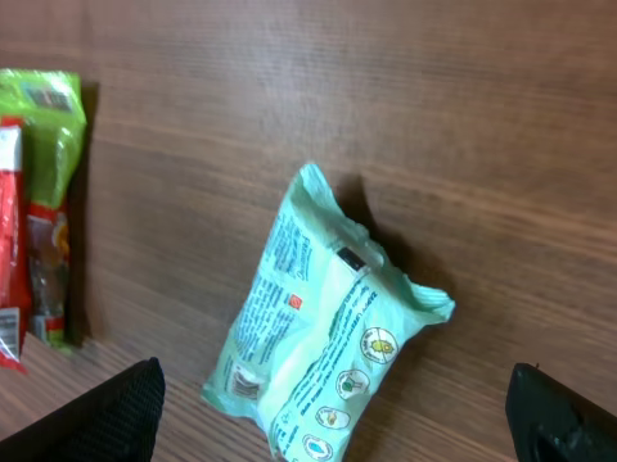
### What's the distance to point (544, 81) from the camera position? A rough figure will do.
14 centimetres.

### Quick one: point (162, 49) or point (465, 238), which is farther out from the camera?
Point (162, 49).

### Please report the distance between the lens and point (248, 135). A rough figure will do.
20 centimetres.

